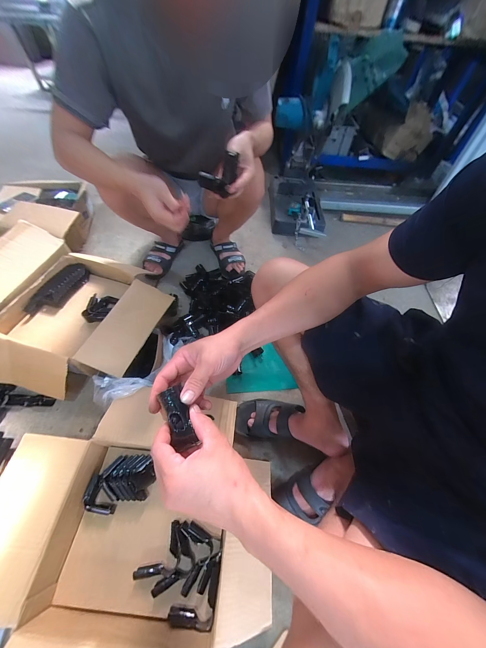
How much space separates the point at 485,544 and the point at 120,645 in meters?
0.536

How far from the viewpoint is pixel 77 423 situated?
66.6cm

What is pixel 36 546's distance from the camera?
0.416 m

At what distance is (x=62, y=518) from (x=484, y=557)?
0.664 metres

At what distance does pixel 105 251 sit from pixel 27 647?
1.110m

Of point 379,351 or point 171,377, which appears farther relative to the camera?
point 379,351

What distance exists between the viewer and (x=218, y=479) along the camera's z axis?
0.250 m

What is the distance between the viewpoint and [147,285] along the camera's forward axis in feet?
2.544

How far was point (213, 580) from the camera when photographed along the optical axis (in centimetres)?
45.6

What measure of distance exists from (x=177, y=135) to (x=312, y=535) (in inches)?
39.13

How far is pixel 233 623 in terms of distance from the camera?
0.403m

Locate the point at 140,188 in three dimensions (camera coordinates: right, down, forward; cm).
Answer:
(-21.5, -28.2, 49.6)

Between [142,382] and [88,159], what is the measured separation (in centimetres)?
53.8

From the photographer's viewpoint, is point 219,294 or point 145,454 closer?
point 145,454

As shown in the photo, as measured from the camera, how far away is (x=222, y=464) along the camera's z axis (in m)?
0.264

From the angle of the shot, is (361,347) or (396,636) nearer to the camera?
(396,636)

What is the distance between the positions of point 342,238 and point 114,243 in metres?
1.118

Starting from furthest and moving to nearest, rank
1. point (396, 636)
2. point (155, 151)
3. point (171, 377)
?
1. point (155, 151)
2. point (171, 377)
3. point (396, 636)

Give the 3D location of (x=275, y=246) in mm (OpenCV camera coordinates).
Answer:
(155, -368, 1120)

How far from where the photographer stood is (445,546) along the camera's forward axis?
0.900 ft

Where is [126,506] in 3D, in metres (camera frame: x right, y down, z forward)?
(-0.259, 0.409, 0.530)

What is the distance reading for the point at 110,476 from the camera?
531 mm

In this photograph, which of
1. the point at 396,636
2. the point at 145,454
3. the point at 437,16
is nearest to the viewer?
the point at 396,636
